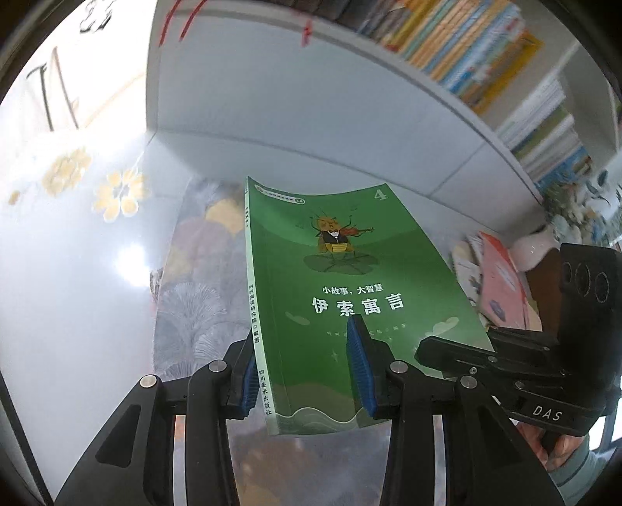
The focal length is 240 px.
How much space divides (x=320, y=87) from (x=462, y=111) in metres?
0.207

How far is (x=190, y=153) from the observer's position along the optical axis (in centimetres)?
24.4

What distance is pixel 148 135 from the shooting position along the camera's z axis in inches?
9.18

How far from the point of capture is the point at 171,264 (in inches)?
7.10

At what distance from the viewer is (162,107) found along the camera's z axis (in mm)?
213

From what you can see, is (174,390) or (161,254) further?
(161,254)

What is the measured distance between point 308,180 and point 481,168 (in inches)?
13.11

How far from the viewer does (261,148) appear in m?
0.293

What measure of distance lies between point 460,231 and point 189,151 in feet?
1.579

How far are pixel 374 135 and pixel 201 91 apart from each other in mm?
235

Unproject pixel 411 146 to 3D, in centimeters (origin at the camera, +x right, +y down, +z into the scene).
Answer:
(15.5, -17.1, 30.8)

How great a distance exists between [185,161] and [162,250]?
0.120 m

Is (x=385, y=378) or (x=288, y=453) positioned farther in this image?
(x=288, y=453)

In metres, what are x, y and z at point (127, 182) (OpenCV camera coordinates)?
(-0.198, -0.084, 0.196)

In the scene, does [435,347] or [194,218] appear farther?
[194,218]

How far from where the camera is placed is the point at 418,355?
0.131 meters

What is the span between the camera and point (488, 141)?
27.8cm

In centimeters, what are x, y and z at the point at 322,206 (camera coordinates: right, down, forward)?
(1.4, -5.1, 22.8)

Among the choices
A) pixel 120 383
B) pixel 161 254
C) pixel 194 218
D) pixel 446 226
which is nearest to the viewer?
pixel 120 383

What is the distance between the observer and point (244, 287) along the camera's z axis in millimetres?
197

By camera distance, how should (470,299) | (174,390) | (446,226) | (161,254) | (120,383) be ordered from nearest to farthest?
1. (174,390)
2. (120,383)
3. (161,254)
4. (470,299)
5. (446,226)

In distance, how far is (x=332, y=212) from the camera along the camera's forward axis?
22.5 cm

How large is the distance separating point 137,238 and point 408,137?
361 mm
